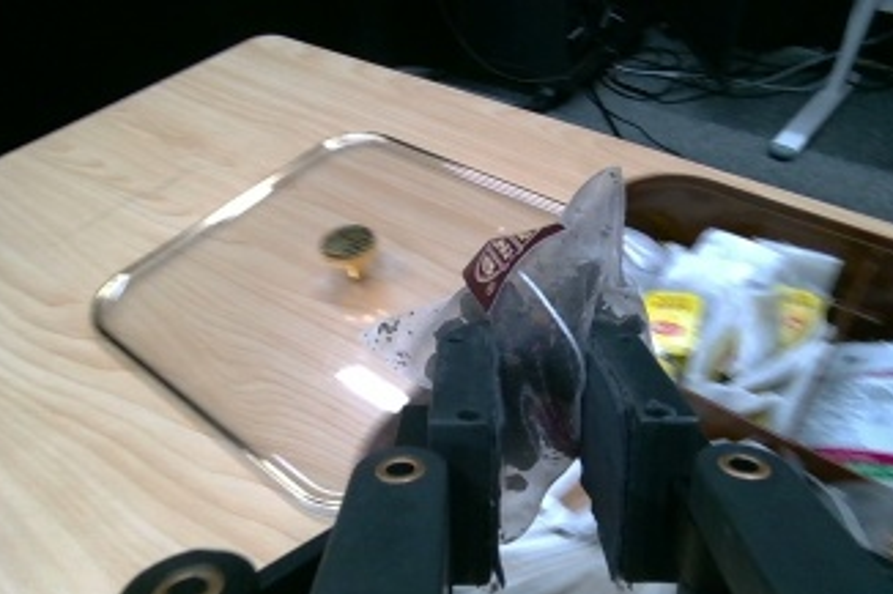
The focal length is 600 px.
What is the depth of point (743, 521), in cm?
5.9
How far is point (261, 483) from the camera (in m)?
0.280
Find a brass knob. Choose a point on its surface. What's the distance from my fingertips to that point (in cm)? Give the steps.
Where the fingertips would meet: at (531, 362), depth ≈ 11.2 cm
Brass knob: at (349, 242), depth ≈ 35.0 cm
Ahead = object depth - fingertip depth = 35.0 - 11.2 = 23.8 cm
Right of the fingertips ≈ -8.8 cm
Down from the fingertips ≈ -5.7 cm
Distance = √(ahead² + right² + down²) = √(23.8² + (-8.8)² + (-5.7)²) = 26.0 cm
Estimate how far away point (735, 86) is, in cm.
176.3
